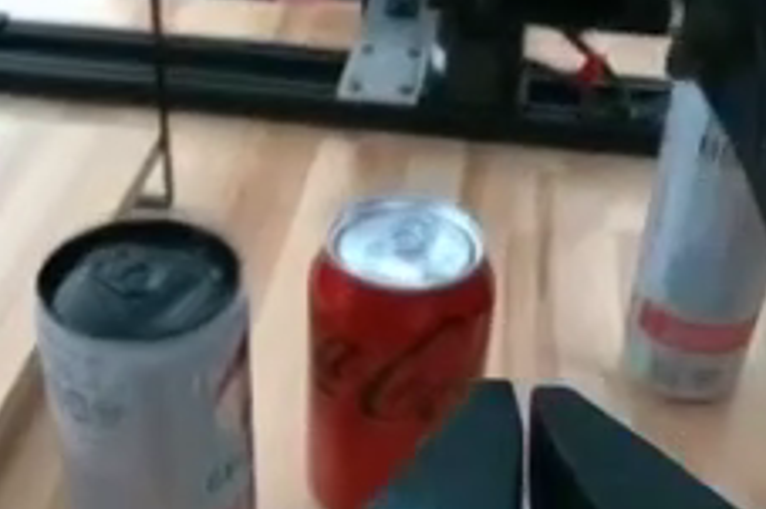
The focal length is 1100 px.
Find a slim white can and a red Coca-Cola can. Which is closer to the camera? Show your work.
Slim white can: pixel (140, 301), depth ≈ 29.1 cm
Red Coca-Cola can: pixel (403, 291), depth ≈ 35.5 cm
Comparison: 29.1 < 35.5
Closer to the camera: slim white can
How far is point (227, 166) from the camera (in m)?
0.64
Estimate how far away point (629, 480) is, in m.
0.08
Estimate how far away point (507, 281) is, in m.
0.56
